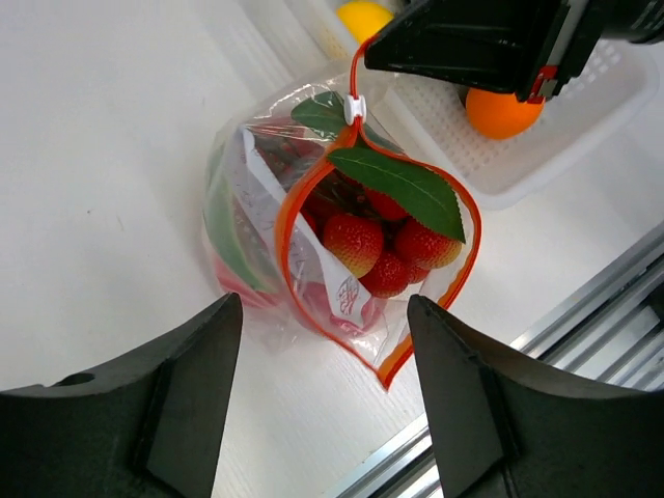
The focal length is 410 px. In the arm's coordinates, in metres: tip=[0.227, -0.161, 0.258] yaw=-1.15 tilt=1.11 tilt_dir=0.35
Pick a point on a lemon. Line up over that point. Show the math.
Lemon: pixel (363, 18)
Going straight down, the gripper lands at: (290, 333)
Gap right in the picture ≈ 0.056 m
Gap up in the picture ≈ 0.306 m
Picture right, in the arm's axes = (cos(yaw), sin(yaw)) = (cos(-1.15), sin(-1.15)) = (0.408, -0.913)
Picture up, in the arm's axes = (-sin(yaw), cos(yaw)) = (0.913, 0.408)
Move = gap right × picture right + gap up × picture up = 0.056 × (0.408, -0.913) + 0.306 × (0.913, 0.408) = (0.302, 0.074) m
Target = tip + move = (0.227, -0.161) + (0.302, 0.074) = (0.529, -0.087) m
Distance to move = √(0.302² + 0.074²) = 0.311 m
Lined up before moving (within 0.02 m)? 0.311 ≥ 0.02, so no
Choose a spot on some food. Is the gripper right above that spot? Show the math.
Food: pixel (496, 114)
Going straight down, the gripper lands at: (290, 333)
Gap right in the picture ≈ 0.199 m
Gap up in the picture ≈ 0.221 m
Picture right, in the arm's axes = (cos(yaw), sin(yaw)) = (cos(-1.15), sin(-1.15)) = (0.408, -0.913)
Picture up, in the arm's axes = (-sin(yaw), cos(yaw)) = (0.913, 0.408)
Move = gap right × picture right + gap up × picture up = 0.199 × (0.408, -0.913) + 0.221 × (0.913, 0.408) = (0.283, -0.092) m
Target = tip + move = (0.227, -0.161) + (0.283, -0.092) = (0.510, -0.253) m
Distance to move = √(0.283² + (-0.092)²) = 0.298 m
Lined up (within 0.02 m)? 0.298 ≥ 0.02, so no
